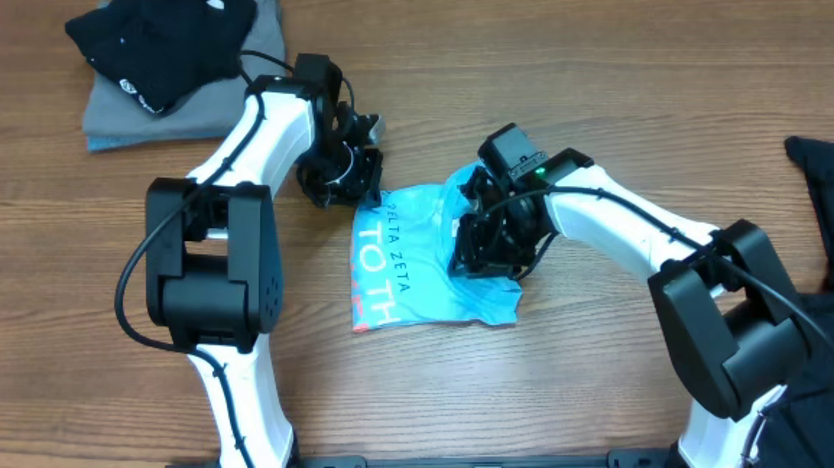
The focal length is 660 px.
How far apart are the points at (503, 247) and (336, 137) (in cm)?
24.3
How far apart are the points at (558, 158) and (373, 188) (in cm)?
26.0
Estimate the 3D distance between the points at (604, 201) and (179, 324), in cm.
37.3
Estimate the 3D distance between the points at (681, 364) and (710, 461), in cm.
18.4
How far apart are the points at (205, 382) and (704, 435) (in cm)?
45.5
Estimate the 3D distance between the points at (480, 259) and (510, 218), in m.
0.061
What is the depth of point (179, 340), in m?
0.540
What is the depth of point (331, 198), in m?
0.852
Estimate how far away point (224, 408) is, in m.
0.598
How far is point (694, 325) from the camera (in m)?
0.471
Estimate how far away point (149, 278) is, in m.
0.517
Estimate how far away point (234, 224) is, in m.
0.509
